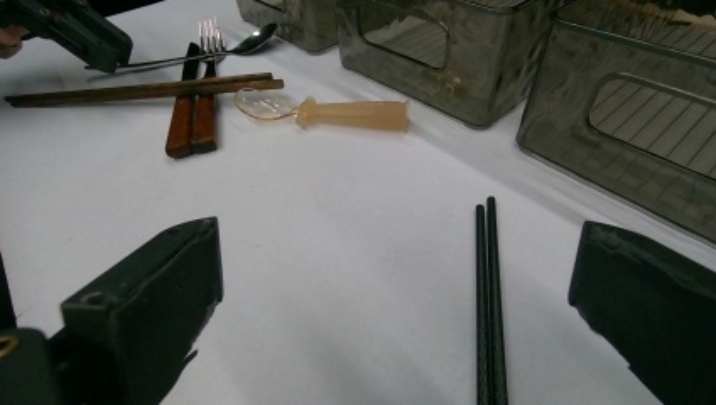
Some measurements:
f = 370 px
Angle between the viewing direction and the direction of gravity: 44 deg
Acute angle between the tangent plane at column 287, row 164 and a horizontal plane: 0 deg
